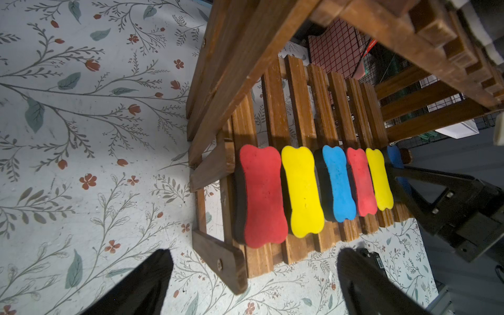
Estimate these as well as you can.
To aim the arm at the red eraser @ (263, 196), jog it 0.9 cm to the right and 0.6 cm up.
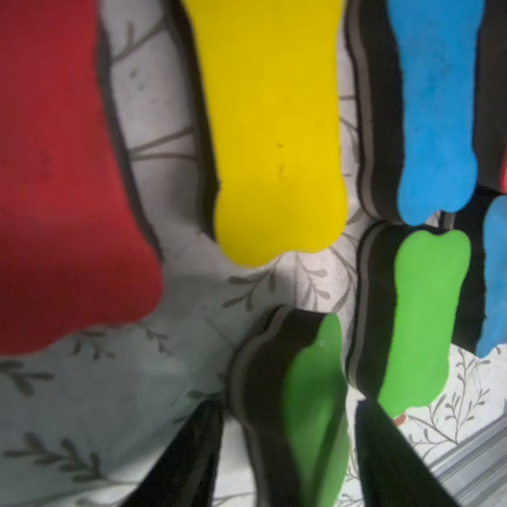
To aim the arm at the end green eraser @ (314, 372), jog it 0.9 cm to the right and 2.1 cm up.
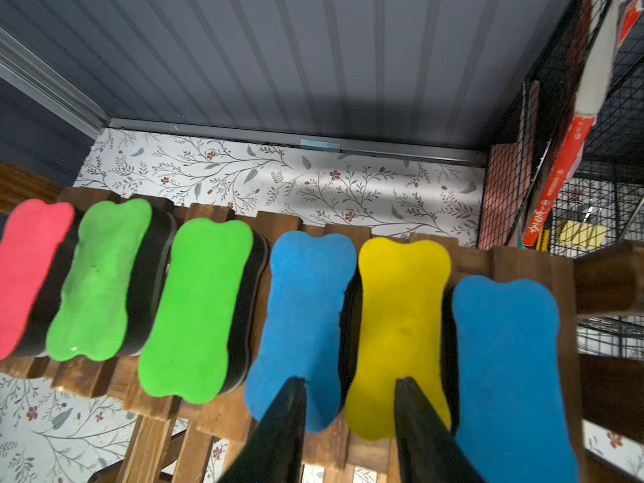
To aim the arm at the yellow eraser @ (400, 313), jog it 1.8 cm to the right and 1.6 cm up.
